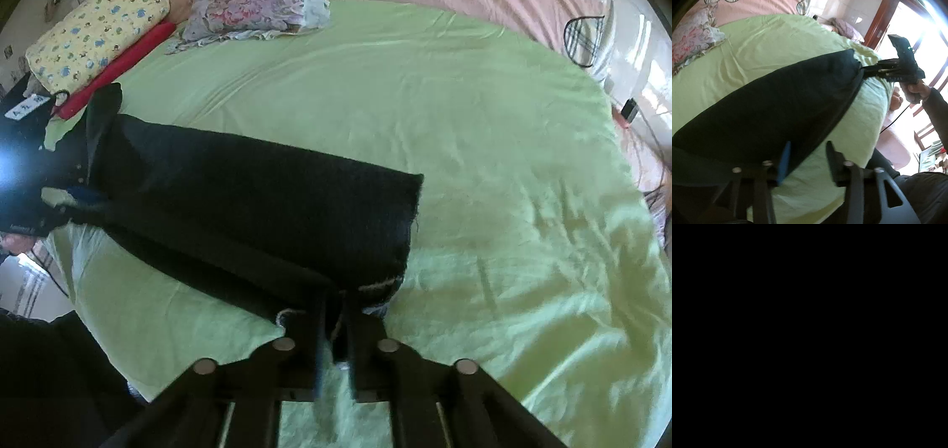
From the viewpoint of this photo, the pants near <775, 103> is 13.7 centimeters away.
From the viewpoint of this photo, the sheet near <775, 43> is 26.0 centimeters away.
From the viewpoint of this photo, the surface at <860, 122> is 17.0 centimeters away.
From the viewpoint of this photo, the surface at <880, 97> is 23.2 centimeters away.
